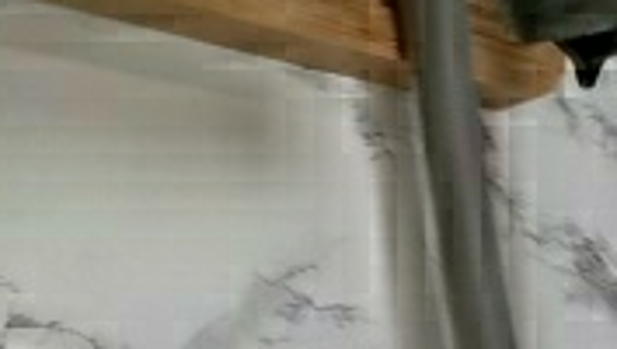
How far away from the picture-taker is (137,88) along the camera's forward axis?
0.906ft

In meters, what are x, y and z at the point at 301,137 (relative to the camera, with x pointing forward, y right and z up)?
(0.300, -0.002, 0.010)

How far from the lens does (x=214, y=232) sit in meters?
0.279

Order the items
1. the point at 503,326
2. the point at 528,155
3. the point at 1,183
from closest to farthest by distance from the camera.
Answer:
the point at 1,183 < the point at 503,326 < the point at 528,155

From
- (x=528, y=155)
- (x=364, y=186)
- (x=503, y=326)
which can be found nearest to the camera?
(x=503, y=326)

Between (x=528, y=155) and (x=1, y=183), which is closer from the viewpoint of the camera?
(x=1, y=183)

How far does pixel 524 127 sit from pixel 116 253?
151 mm

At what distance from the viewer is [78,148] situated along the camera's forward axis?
0.264m

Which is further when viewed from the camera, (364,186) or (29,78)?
(364,186)

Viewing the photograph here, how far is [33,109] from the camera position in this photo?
260 mm

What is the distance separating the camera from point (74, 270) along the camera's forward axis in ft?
0.842

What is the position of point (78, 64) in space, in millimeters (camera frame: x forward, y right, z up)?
(269, -55, 26)

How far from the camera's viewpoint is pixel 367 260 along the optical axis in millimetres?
304

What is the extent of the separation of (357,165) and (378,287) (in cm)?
3.5

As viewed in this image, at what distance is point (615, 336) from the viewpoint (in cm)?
35.6

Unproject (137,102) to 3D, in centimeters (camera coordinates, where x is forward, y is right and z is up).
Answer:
(27.5, -4.2, 1.7)

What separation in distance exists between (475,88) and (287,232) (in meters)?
0.064

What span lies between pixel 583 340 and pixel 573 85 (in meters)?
0.089

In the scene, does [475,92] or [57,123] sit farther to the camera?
[475,92]

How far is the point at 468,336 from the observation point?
0.907 feet

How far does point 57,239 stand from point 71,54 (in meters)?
0.045

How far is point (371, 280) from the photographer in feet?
0.995
